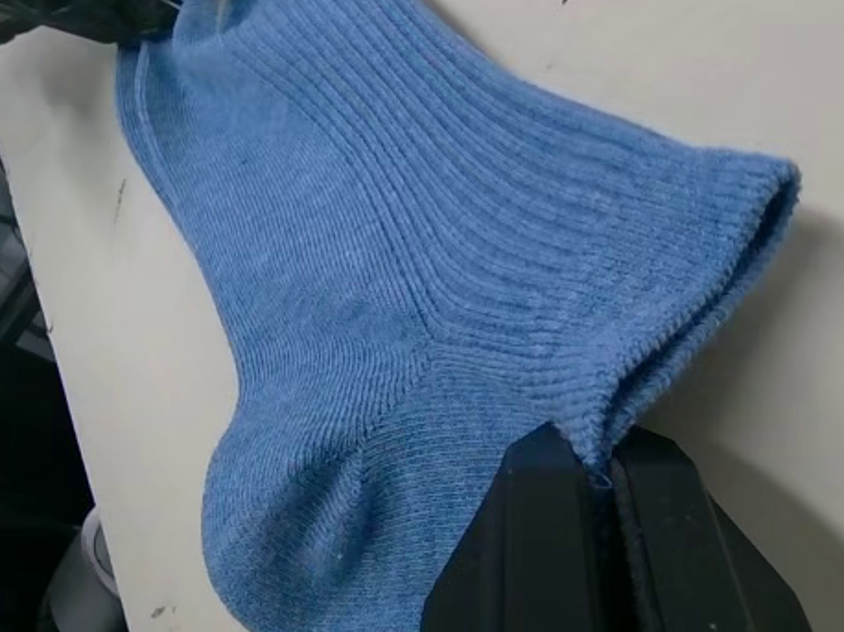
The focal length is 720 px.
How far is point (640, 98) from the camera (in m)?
0.12
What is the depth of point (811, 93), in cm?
10.5
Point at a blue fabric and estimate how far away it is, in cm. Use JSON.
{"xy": [456, 258], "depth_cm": 12.3}
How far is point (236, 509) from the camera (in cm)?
12.4
